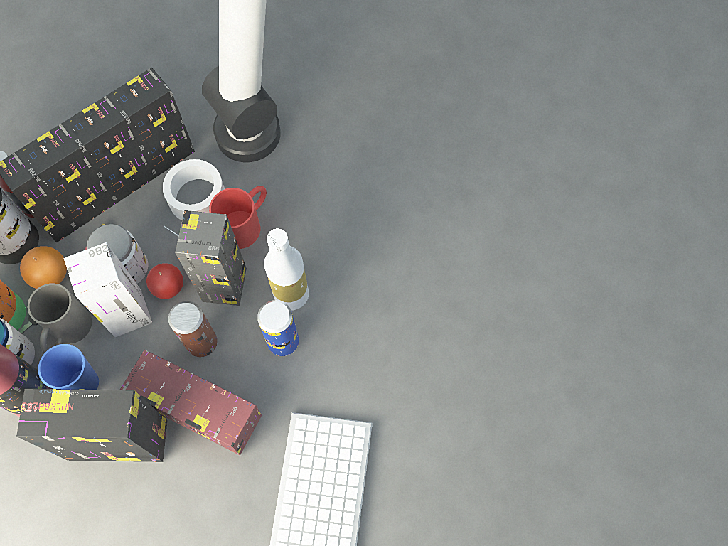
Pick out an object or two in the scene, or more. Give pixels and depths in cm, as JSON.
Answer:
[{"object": "mug", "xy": [240, 212], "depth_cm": 145.0}]

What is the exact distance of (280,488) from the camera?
4.136ft

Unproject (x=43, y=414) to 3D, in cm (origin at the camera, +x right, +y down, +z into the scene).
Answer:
(-43.9, 19.3, 111.6)

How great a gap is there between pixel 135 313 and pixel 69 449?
0.237 metres

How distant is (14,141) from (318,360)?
0.709 metres

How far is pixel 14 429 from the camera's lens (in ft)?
4.305

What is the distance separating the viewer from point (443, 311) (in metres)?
1.383

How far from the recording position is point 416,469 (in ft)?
4.213

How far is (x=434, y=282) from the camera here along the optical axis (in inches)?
55.20

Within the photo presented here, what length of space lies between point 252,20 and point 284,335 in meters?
0.474

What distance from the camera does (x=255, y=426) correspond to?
1309 millimetres

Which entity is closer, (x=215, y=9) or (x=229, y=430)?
(x=229, y=430)

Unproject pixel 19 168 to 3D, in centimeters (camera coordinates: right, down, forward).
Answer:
(-53.5, -16.2, 126.8)

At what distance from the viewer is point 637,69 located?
1564 millimetres

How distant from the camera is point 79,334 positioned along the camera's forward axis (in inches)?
53.18

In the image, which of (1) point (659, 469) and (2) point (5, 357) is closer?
(2) point (5, 357)

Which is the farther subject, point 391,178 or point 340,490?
point 391,178

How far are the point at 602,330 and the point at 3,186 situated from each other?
1.023 meters
